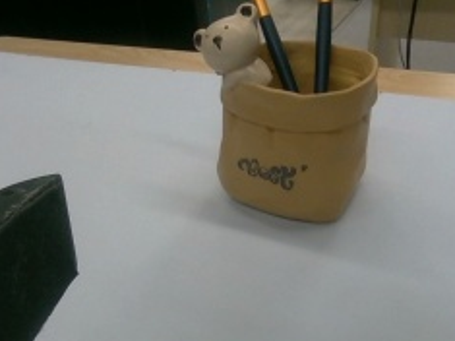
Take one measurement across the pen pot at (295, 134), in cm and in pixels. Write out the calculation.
Actual size ≈ 9.8 cm
Edges: (283, 215), (307, 43)
Size in the image = √((307 - 283)² + (215 - 43)²) = 174 px
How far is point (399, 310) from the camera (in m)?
0.182
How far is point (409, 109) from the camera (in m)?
0.320
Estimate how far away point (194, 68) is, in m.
0.464
